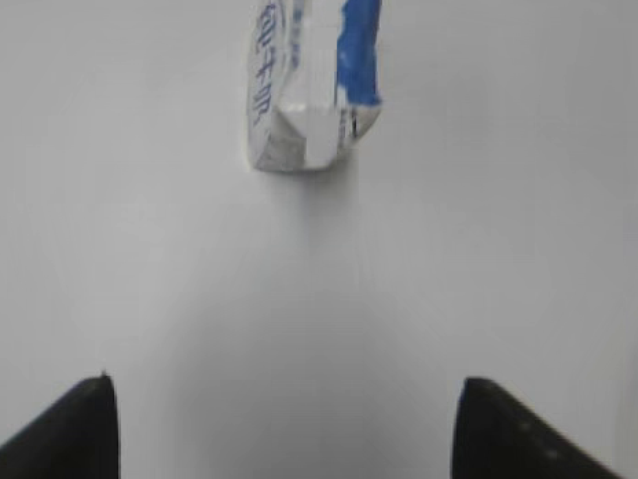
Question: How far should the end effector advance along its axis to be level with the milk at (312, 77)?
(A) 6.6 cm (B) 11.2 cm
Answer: (B) 11.2 cm

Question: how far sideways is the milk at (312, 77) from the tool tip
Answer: 0.9 cm right

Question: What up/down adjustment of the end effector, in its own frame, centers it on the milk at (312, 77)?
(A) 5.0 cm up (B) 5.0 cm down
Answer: (A) 5.0 cm up

